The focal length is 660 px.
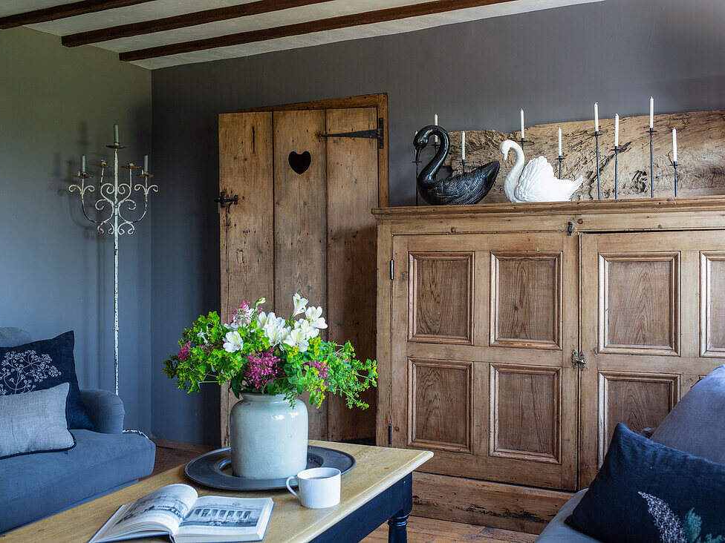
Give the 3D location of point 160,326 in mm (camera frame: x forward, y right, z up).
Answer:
(4294, -1314, -356)

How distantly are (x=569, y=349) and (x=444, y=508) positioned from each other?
3.02ft

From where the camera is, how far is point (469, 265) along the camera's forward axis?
116 inches

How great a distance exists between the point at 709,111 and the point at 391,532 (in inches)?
91.8

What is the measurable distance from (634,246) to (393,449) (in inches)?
52.9

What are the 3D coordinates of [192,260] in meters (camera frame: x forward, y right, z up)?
(4.19, -1.08, 0.07)

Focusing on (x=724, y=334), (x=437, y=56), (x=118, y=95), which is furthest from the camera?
(x=118, y=95)

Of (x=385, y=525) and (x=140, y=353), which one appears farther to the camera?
(x=140, y=353)

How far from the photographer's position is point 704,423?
1.73 metres

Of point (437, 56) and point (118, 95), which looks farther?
point (118, 95)

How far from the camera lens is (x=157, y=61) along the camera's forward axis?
4185 mm

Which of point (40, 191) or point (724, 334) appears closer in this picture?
point (724, 334)

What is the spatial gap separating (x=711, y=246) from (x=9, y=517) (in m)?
2.76

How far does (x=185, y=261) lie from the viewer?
13.8ft

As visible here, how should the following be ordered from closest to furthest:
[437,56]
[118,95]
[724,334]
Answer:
[724,334] < [437,56] < [118,95]

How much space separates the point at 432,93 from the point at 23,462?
257 centimetres

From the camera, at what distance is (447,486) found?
2958mm

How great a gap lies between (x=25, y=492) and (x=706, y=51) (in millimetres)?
3344

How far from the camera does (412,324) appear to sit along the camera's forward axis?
305 centimetres

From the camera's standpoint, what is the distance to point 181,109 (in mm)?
4236

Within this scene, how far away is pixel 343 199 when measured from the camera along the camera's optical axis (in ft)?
11.9

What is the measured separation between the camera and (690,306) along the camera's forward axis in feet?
8.49

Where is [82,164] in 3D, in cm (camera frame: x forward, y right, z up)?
(366, -155, 60)
